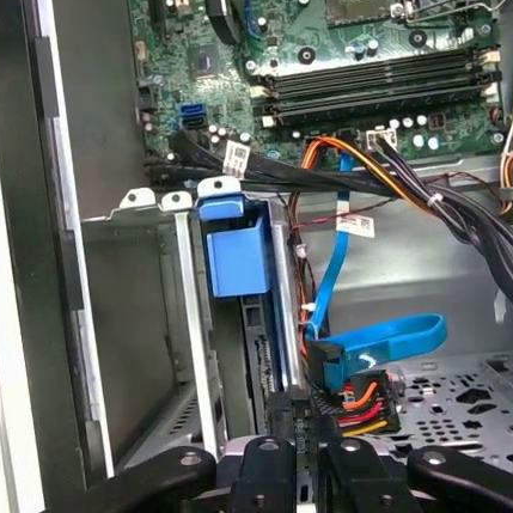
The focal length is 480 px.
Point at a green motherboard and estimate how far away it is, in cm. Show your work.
Pixel: (328, 57)
Edge pixels: (135, 51), (496, 48)
Span in pixels = √((496 - 135)² + (51 - 48)²) = 361 px
Real span ≈ 24.4 cm
Distance from the camera = focal length · real span / span in pixels = 480 · 24.4 / 361 = 32.4 cm
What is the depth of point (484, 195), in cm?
32.2
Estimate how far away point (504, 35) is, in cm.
32.1
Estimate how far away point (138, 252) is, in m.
0.307
